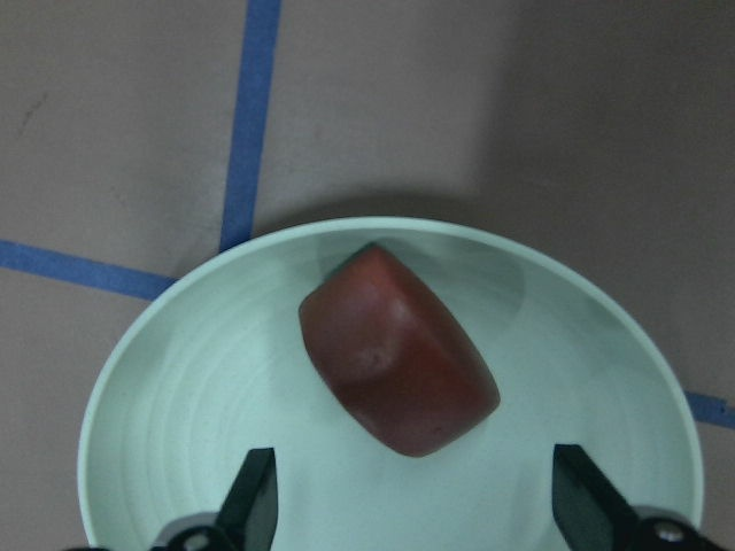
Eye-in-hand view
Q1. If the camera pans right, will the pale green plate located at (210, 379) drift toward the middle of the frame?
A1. no

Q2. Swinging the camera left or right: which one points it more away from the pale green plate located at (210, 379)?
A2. right

